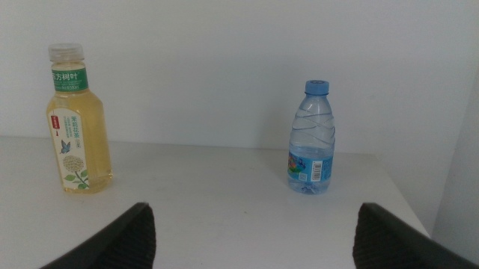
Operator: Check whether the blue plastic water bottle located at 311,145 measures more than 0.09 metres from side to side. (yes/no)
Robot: no
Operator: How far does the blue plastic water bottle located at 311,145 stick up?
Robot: around 0.163 metres
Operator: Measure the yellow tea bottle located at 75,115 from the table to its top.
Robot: around 0.202 metres
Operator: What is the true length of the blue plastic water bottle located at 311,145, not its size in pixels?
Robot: around 0.166 metres
